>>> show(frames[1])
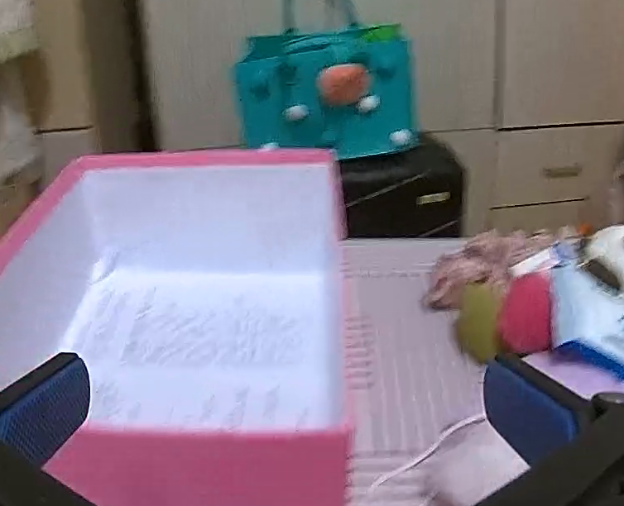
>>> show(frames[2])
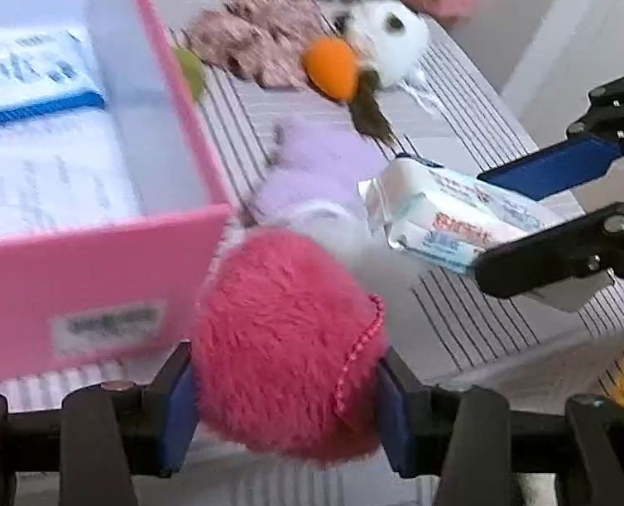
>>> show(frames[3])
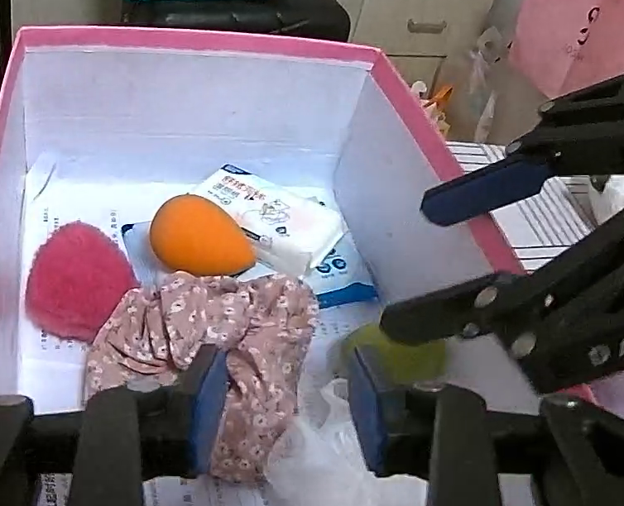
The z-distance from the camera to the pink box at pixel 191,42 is 30.9 cm.
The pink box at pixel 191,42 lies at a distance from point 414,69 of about 114.8 cm.
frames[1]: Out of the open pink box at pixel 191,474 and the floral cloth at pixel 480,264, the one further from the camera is the floral cloth.
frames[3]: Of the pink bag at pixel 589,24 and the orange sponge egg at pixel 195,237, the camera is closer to the orange sponge egg.
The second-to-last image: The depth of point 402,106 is 50.1 cm.
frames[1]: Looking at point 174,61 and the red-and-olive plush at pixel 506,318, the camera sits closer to the red-and-olive plush at pixel 506,318.
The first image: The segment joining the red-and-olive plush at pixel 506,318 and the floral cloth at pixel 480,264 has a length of 7.8 cm.
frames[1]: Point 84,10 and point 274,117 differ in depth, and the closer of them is point 274,117.
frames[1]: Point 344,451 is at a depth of 21.8 cm.
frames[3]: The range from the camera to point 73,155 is 33.9 cm.
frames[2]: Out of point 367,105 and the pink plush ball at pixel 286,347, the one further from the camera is point 367,105.
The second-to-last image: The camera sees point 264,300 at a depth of 14.7 cm.
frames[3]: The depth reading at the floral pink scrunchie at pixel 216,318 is 25.6 cm.
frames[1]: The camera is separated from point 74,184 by 45.2 cm.
